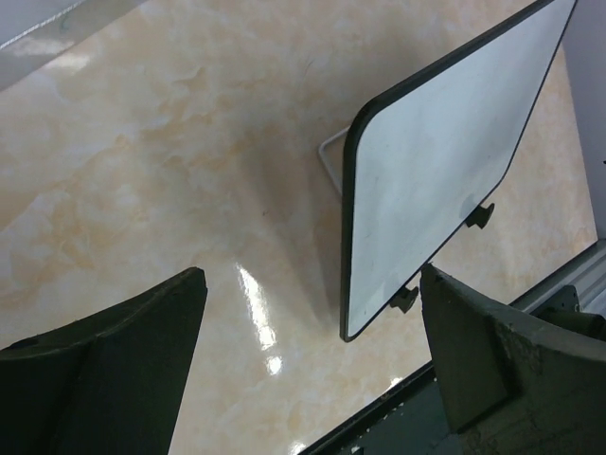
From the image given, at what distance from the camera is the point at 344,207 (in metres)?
0.194

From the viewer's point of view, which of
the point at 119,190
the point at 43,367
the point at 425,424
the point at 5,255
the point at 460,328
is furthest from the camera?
the point at 425,424

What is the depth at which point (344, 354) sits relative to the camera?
33.1cm

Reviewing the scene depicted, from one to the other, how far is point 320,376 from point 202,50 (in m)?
0.278

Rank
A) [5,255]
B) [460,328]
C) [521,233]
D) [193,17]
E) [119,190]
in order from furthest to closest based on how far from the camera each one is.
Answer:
[521,233], [193,17], [119,190], [5,255], [460,328]

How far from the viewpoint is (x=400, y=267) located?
30.6 cm

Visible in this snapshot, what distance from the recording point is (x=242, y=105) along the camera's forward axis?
0.955 ft

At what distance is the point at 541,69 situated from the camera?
0.336 metres

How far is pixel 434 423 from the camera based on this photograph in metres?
0.383

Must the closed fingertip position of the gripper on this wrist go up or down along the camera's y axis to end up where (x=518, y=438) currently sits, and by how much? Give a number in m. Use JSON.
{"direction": "down", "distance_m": 0.024}

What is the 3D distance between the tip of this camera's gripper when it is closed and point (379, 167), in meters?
0.077

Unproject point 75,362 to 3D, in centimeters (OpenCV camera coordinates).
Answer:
(-4.3, 2.5, 6.8)

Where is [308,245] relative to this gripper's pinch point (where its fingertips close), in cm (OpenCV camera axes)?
(-0.1, -0.4, 16.7)

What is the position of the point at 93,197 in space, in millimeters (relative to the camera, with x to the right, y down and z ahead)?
(-136, -19, 232)

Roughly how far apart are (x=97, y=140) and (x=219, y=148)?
8.1 cm

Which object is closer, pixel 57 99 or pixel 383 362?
pixel 57 99

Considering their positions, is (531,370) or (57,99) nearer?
(531,370)

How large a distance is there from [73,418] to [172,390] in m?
0.049

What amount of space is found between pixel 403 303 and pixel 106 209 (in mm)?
257

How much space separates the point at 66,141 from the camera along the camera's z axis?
0.740ft

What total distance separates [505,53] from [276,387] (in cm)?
29.6

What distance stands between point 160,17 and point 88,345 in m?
0.263

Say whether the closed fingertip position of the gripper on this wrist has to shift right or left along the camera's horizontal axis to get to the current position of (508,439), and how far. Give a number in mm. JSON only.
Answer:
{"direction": "right", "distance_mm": 42}

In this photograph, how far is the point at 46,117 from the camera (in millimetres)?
221

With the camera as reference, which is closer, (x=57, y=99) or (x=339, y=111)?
(x=57, y=99)

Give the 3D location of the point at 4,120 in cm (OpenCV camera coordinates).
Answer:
(-17.4, -6.1, 21.0)

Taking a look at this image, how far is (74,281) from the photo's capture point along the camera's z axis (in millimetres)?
224
